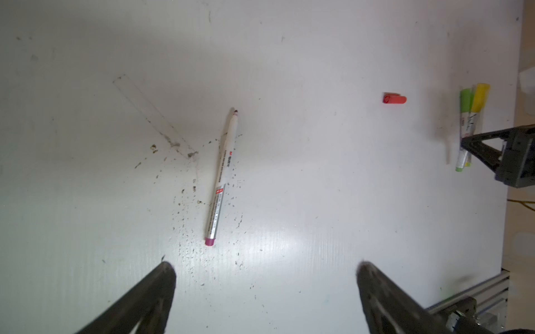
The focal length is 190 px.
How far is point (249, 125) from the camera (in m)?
0.205
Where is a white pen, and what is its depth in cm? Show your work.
Location: (223, 166)
Opposite edges: (209, 245), (234, 111)
Apparent span = √((234 − 209)² + (245 − 111)²) = 136 px
True span ≈ 13.2 cm
Depth = focal length × true span / apparent span = 190 × 13.2 / 136 = 18.4 cm
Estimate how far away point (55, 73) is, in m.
0.143
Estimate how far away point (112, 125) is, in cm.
15.8
